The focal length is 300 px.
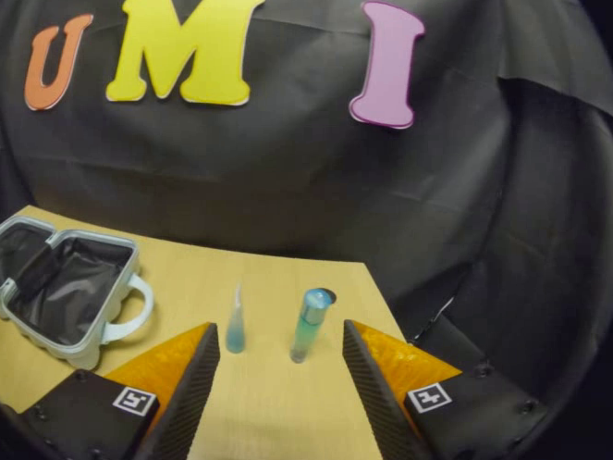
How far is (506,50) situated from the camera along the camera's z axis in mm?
547

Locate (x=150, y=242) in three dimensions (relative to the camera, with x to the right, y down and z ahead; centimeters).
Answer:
(-38.1, 4.2, 64.9)

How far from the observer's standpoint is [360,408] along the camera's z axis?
0.34 m

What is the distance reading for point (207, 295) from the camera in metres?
0.52

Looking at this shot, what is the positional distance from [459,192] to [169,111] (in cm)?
74.2

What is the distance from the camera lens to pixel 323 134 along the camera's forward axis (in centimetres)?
57.0

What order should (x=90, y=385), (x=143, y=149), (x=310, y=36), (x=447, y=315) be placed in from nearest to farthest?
(x=90, y=385)
(x=310, y=36)
(x=143, y=149)
(x=447, y=315)

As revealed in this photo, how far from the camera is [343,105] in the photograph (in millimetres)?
542

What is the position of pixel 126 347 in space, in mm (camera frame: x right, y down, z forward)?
(-271, 218, 360)

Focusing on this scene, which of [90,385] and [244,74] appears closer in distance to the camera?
[90,385]

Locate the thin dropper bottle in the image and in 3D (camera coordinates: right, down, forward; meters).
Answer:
(235,327), at (-0.094, 0.154, 0.376)

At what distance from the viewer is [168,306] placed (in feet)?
1.55

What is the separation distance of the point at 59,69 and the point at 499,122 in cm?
119.4

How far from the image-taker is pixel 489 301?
0.77 m

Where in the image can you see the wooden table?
(261, 433)

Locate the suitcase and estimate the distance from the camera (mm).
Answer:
(57, 289), 401 mm

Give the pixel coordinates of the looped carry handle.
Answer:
(129, 312)

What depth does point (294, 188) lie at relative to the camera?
0.63 m

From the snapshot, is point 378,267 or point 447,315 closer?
point 378,267

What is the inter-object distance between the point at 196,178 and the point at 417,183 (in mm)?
511

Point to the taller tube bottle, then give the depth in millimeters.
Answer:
(309, 324), 364 millimeters

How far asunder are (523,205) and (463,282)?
1.123 feet
